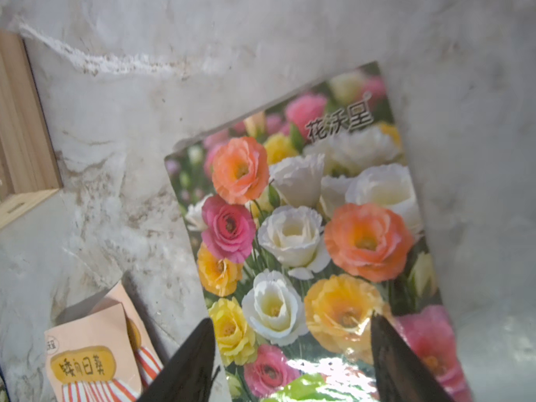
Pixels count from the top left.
(1) End effector frame, image vertical: up or down toward the multicoloured flower seed packet located at (295, 187)? Return JSON.
Solution: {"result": "up"}
(2) Still short of the multicoloured flower seed packet located at (295, 187) after the jaws advance 6 cm straight ahead? Return JSON.
Solution: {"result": false}
